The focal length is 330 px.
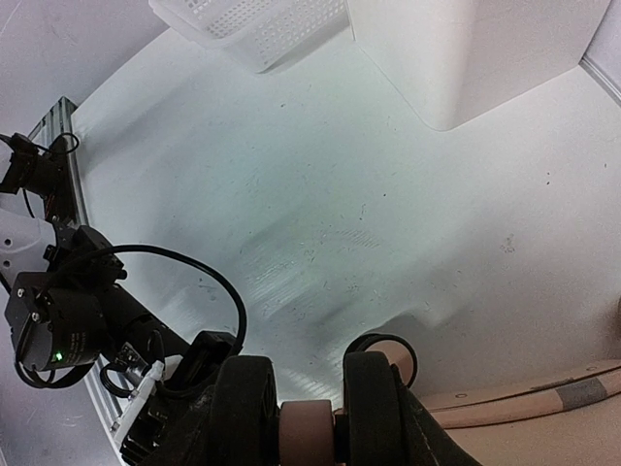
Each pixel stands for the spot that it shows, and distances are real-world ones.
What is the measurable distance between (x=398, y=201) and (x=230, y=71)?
301 mm

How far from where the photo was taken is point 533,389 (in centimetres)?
23.4

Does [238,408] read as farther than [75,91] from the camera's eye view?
No

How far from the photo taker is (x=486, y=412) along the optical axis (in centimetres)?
23.5

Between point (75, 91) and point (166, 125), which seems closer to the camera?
point (166, 125)

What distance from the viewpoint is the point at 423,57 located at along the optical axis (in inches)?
9.83

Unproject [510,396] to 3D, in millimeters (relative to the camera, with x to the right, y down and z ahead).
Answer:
(187, 147, 238)

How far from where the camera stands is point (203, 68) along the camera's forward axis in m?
0.450

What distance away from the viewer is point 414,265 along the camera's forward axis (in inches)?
12.01

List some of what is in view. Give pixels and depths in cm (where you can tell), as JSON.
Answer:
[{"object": "white mesh basket", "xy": [263, 23]}, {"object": "white plastic box", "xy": [466, 49], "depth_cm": 21.4}]

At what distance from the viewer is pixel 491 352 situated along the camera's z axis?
264 mm

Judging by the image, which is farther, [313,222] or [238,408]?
[313,222]

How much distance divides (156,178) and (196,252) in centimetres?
13.0

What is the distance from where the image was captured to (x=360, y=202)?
33.4cm

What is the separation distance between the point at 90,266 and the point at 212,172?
0.641 feet

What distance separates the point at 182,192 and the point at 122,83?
30.2 cm

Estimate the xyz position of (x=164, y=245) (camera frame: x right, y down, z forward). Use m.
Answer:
(-0.170, 0.013, 0.385)

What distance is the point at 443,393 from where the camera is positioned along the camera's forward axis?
0.875 ft
